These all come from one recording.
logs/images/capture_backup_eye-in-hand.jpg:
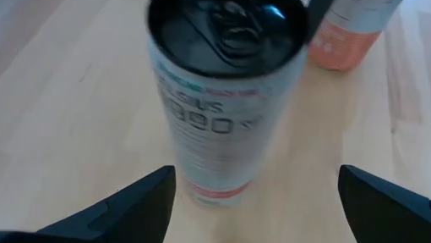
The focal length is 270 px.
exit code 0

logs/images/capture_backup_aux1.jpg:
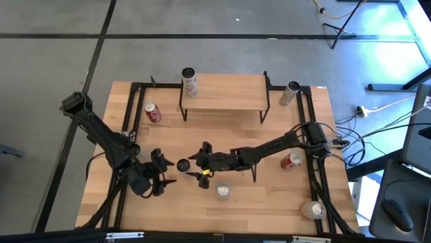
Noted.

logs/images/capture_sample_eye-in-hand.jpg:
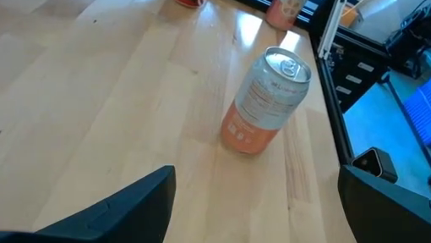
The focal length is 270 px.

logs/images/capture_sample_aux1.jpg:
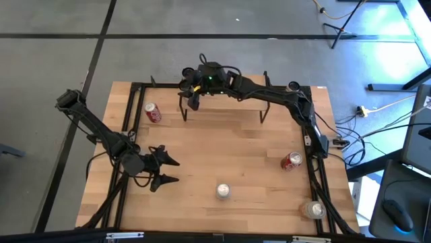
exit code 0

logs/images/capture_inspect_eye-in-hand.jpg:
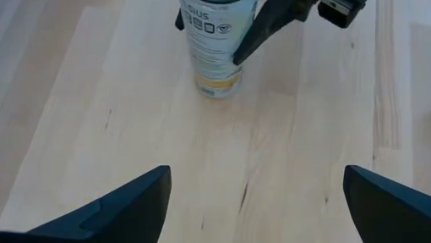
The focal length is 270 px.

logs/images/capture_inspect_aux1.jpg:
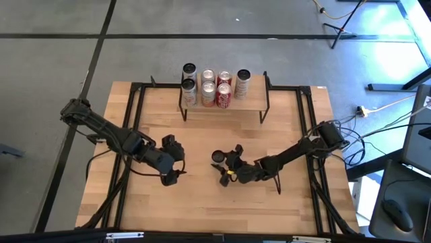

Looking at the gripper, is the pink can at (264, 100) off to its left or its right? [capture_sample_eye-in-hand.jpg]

right

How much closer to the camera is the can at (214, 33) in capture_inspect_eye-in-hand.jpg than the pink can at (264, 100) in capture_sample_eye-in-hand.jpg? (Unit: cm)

7.0 cm

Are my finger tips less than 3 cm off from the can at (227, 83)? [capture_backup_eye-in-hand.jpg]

no

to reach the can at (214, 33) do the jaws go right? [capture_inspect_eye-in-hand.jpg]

no

